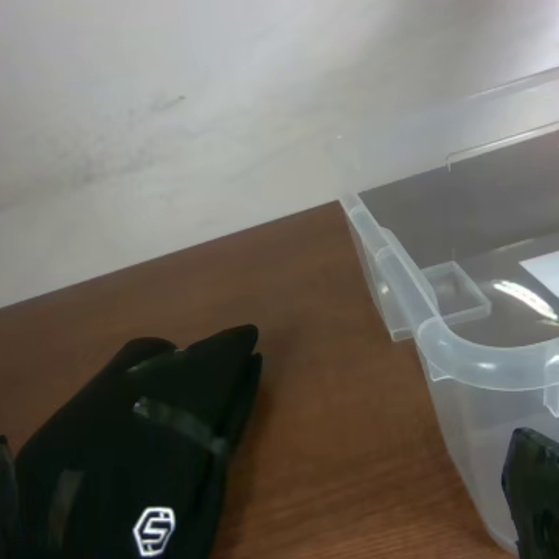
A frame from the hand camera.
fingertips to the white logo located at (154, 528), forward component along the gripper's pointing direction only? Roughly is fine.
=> 0.10 m.
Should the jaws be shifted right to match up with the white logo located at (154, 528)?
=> Nope.
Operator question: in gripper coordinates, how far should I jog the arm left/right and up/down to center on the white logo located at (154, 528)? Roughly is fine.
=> Left: 0.05 m, down: 0.15 m.
